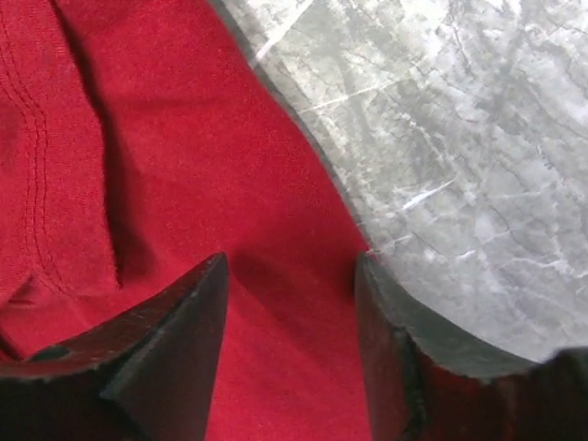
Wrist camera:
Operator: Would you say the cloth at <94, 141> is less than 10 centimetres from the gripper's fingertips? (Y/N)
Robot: Y
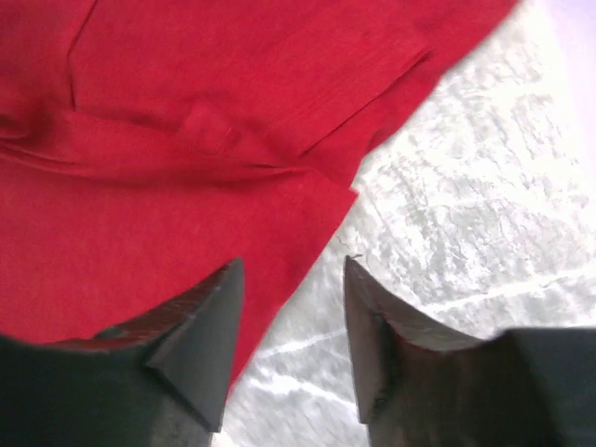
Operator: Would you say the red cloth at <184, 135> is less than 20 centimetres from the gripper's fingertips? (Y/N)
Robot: Y
